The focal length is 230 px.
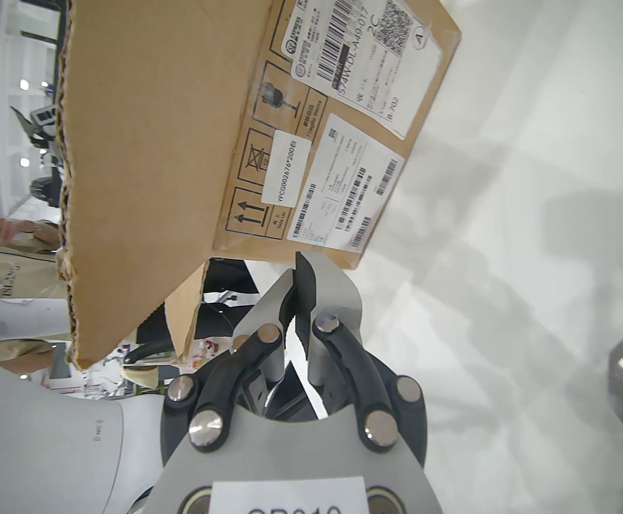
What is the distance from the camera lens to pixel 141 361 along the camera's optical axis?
4.104 ft

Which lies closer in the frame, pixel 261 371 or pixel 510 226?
pixel 261 371

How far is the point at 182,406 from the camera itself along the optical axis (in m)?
0.06

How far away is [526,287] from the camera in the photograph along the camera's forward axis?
0.14 meters

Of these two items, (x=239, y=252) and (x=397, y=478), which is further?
(x=239, y=252)

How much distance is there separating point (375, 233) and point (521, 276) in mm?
127

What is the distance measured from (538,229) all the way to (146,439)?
1.964ft

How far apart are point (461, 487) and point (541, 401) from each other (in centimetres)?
9.4

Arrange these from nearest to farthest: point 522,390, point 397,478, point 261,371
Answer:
point 397,478 → point 261,371 → point 522,390

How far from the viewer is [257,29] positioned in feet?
0.39

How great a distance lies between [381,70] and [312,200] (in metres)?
0.11

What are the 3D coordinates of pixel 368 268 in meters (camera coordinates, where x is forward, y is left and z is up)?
(0.250, -0.062, -0.017)

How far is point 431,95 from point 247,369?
248 mm

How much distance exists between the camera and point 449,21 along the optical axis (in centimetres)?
16.7

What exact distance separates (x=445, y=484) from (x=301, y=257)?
0.710 ft

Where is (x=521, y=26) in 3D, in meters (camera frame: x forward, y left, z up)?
(0.145, -0.151, 0.164)

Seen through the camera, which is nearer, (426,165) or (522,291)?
(522,291)

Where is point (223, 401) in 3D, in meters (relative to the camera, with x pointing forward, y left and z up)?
(0.062, 0.023, -0.039)

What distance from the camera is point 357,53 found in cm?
15.3

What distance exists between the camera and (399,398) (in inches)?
2.53

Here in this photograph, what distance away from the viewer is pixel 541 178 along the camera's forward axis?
0.14 meters

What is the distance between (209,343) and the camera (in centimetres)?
135.2

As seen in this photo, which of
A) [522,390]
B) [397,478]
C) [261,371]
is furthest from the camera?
[522,390]
